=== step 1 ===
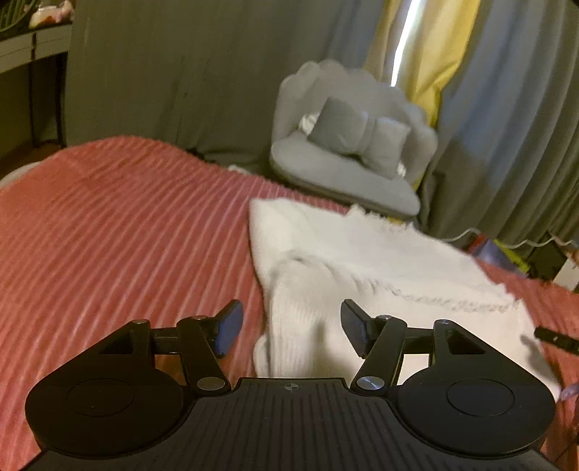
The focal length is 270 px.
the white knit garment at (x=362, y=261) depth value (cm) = 31
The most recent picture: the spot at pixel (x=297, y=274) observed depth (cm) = 23
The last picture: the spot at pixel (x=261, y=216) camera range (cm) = 27
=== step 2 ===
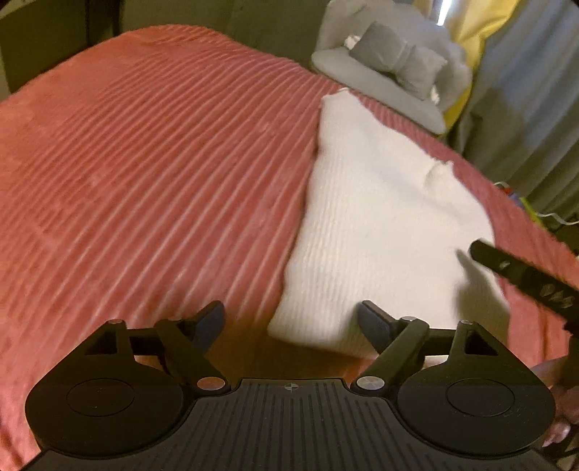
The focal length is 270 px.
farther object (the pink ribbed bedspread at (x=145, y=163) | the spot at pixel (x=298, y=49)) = spot at pixel (x=298, y=49)
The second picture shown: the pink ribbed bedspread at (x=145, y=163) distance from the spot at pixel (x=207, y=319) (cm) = 17
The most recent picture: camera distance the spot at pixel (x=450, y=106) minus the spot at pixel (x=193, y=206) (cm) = 49
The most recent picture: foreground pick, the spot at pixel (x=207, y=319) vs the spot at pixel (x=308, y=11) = spot at pixel (x=207, y=319)
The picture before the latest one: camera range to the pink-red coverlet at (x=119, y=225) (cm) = 23
